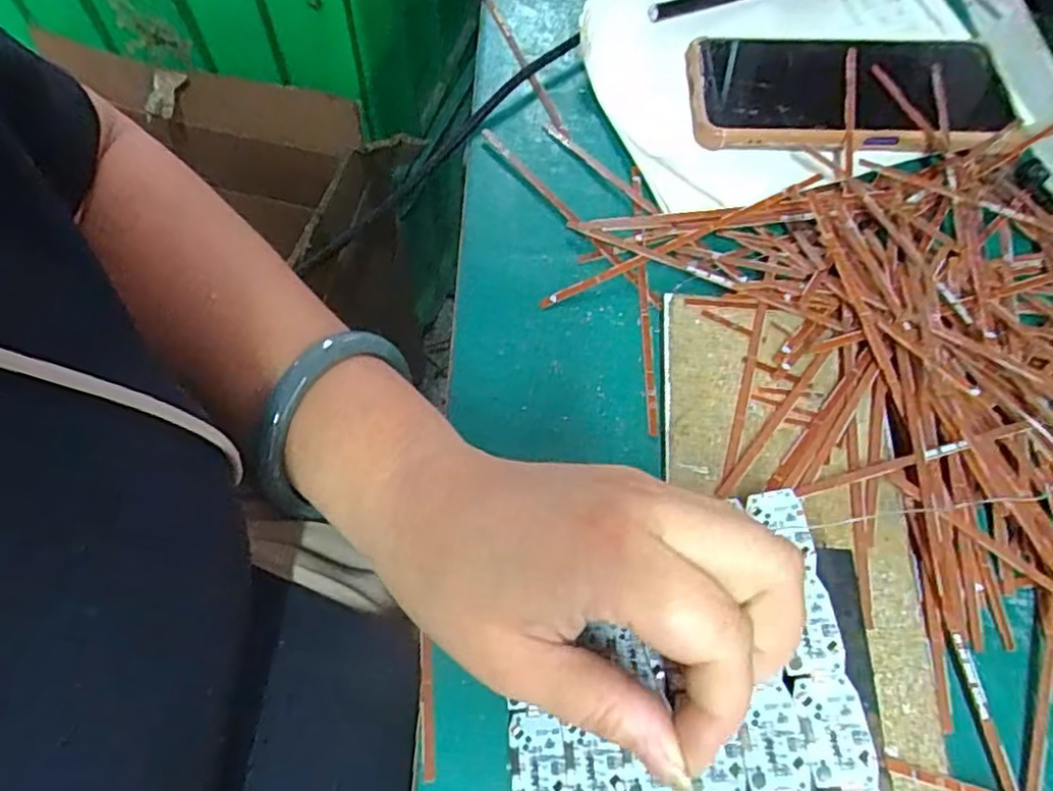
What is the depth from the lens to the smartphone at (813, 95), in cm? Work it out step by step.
Opposite edges: (688, 93), (1009, 97)
True size across the view ≈ 16.6 cm
Apparent size = √((1009 - 688)² + (97 - 93)²) = 321 px
Focal length ≈ 690 px
Distance = focal length × true size / apparent size = 690 × 16.6 / 321 = 35.7 cm
